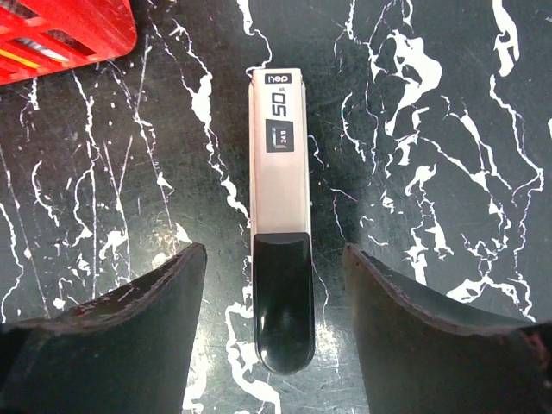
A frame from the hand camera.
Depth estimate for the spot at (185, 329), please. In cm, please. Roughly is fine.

Approximately 12 centimeters.

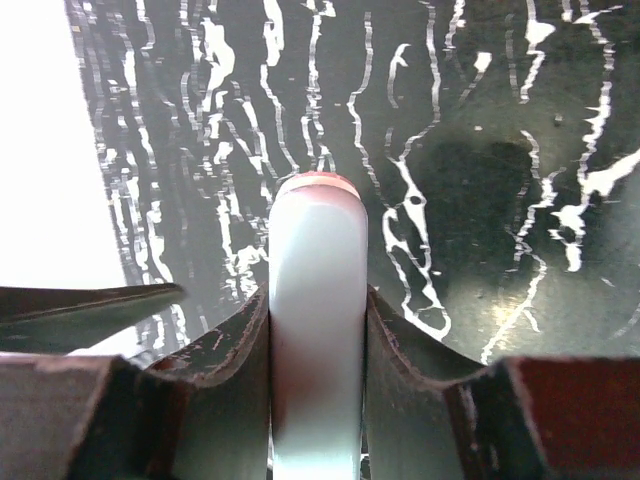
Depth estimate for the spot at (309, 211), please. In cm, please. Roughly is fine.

Approximately 11 centimeters.

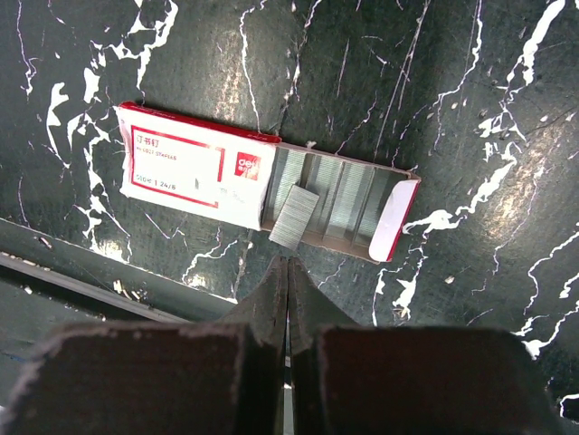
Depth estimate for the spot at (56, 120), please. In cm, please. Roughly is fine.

Approximately 16 centimeters.

